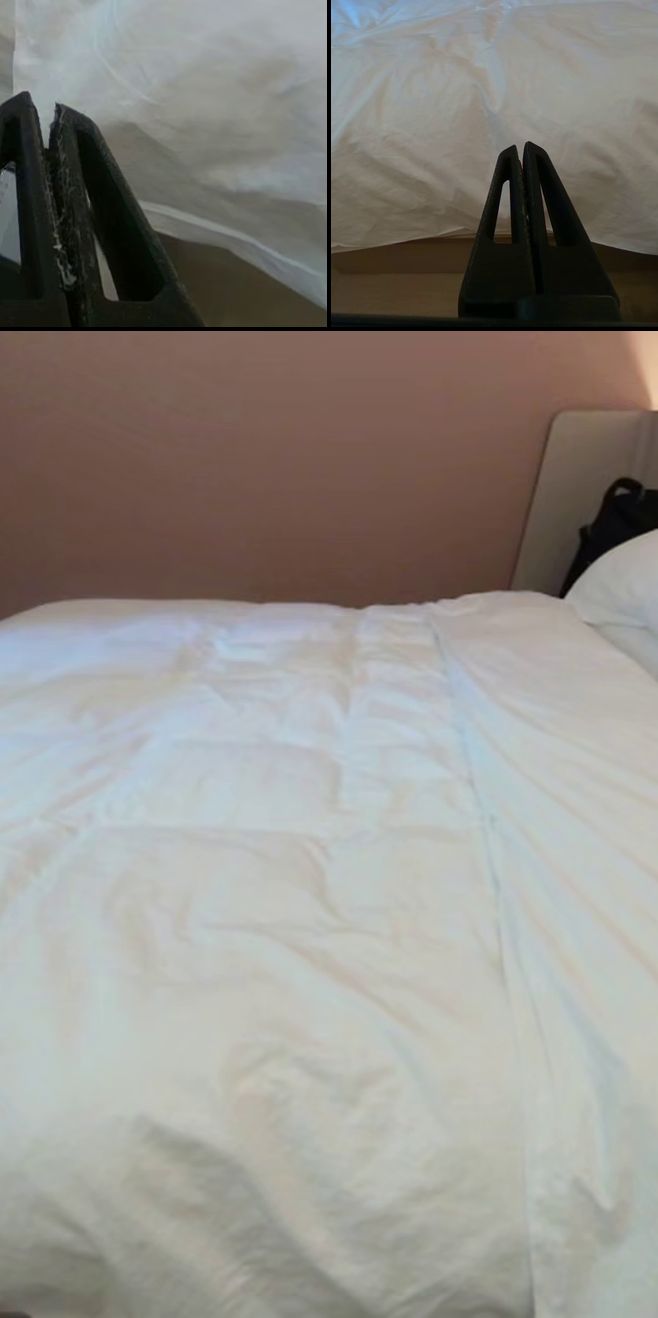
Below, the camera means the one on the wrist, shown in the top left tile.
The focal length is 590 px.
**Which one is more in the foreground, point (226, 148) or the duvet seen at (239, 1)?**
the duvet seen at (239, 1)

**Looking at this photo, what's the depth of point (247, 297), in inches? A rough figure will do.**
about 34 in

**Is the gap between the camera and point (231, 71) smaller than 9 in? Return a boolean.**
false

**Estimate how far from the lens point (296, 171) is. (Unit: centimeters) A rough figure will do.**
about 33 cm

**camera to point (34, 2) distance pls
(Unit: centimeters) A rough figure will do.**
about 37 cm

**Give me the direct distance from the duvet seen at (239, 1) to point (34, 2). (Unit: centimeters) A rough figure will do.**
about 14 cm

